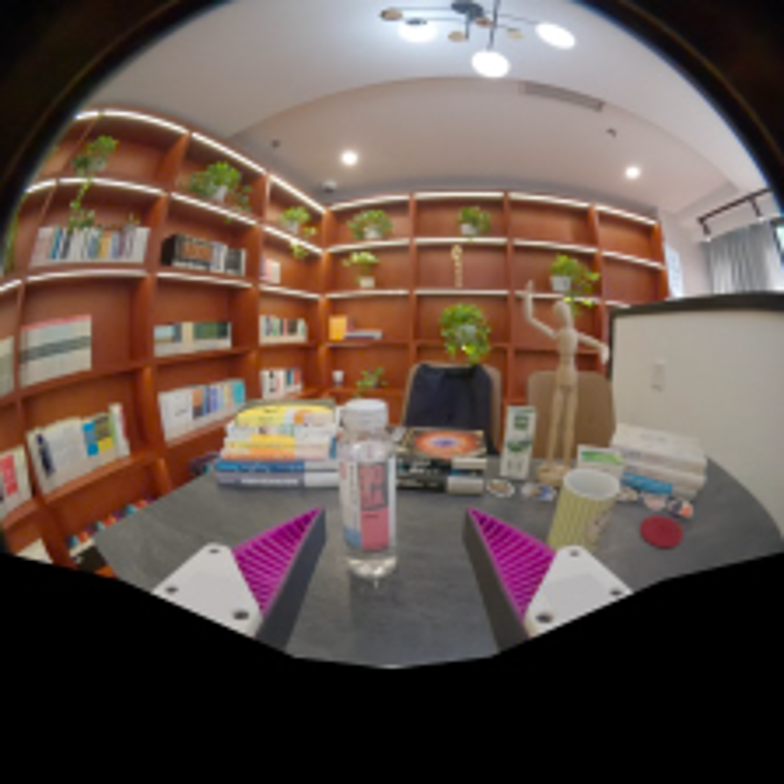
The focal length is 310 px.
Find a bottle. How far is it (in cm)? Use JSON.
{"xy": [365, 449], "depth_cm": 25.6}
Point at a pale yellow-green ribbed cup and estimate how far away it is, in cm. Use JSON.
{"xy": [586, 498], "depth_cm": 26.6}
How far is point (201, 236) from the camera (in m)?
1.49
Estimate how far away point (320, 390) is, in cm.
283.6
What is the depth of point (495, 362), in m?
2.38
